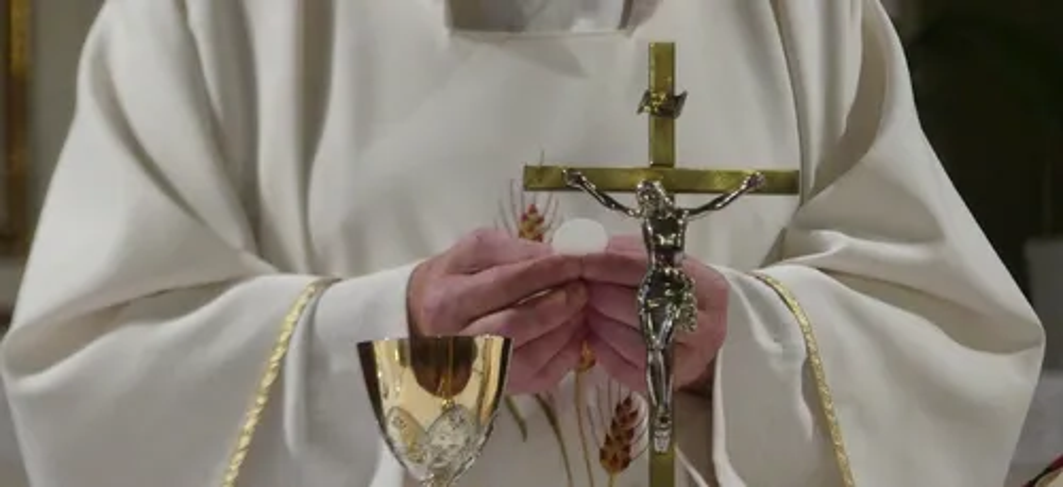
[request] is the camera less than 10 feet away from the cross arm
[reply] yes
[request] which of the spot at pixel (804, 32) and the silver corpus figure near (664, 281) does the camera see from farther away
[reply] the spot at pixel (804, 32)
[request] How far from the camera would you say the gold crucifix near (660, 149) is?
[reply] 5.5 feet
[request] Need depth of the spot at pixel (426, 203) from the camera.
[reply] 6.1 feet
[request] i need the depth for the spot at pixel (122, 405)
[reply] 5.8 feet
